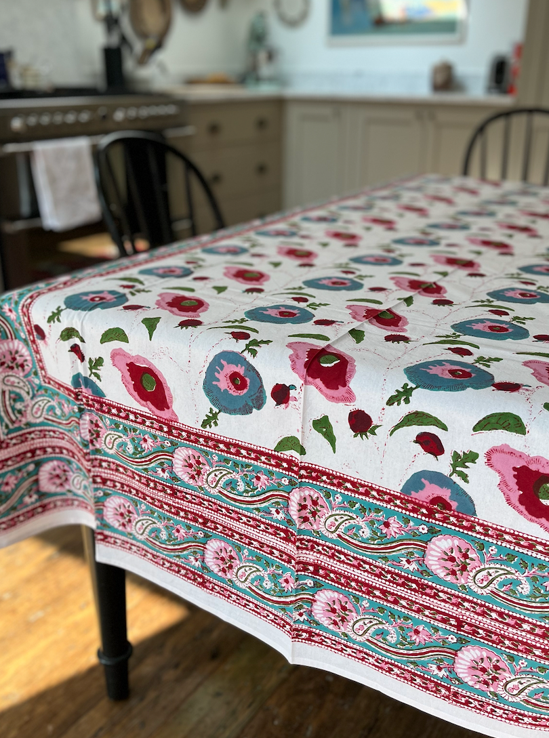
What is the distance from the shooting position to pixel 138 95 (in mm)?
3241

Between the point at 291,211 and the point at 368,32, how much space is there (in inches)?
124

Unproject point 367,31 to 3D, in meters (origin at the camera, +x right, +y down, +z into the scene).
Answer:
(0.56, -2.03, 4.24)

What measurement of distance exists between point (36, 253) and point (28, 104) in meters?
0.56

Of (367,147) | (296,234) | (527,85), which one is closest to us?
(296,234)

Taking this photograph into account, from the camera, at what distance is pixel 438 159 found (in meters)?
3.73

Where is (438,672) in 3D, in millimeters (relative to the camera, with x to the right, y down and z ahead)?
(184, 339, 816)

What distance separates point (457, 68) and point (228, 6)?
1546mm

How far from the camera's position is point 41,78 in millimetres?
3274

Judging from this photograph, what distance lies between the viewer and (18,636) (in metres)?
1.42

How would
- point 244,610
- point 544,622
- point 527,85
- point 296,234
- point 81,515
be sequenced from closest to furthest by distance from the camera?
point 544,622 < point 244,610 < point 81,515 < point 296,234 < point 527,85

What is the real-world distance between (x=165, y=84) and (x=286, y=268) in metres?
3.29

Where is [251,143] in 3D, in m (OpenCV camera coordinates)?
(-0.13, -1.29, 4.05)

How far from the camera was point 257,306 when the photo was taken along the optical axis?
3.19ft

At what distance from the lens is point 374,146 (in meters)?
3.93

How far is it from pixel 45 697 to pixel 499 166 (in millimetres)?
3100

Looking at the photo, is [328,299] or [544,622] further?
[328,299]

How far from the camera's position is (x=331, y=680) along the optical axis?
1.32 m

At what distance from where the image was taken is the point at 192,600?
103cm

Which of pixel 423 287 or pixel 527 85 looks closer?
pixel 423 287

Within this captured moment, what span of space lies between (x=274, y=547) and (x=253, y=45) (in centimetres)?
432

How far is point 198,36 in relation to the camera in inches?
171

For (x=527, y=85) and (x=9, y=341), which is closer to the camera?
(x=9, y=341)
